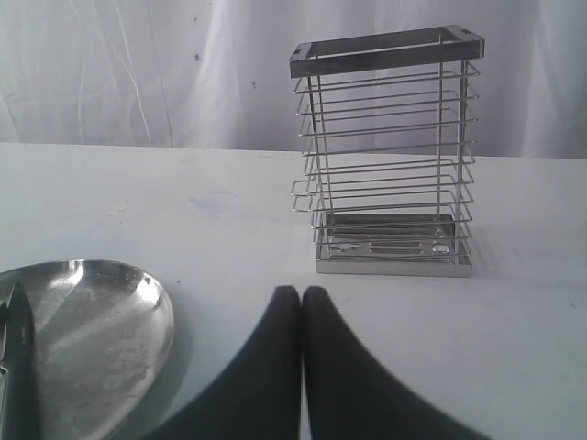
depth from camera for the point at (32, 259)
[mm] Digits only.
509
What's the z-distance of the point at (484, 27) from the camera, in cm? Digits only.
65.8
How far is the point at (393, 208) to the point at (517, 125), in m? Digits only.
0.301
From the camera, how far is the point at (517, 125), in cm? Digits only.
70.9
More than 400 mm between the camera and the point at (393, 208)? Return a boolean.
True
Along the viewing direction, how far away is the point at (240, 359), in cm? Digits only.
8.3
